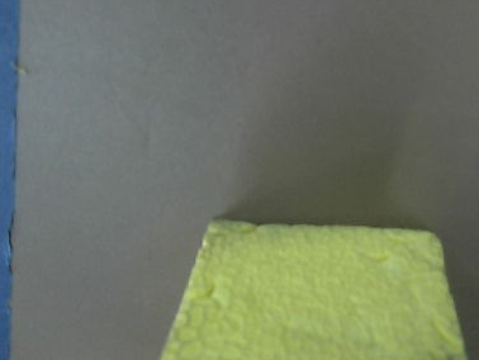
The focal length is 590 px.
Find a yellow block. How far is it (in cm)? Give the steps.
Location: (317, 341)
Endpoints: (164, 350), (465, 350)
Size in the image = 465 − 164 = 301 px
Physical size ≈ 5.9 cm
Distance from the camera = focal length × physical size / size in the image = 590 × 5.9 / 301 = 11.6 cm
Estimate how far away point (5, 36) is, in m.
0.136
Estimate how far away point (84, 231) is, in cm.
16.0
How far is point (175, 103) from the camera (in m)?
0.141
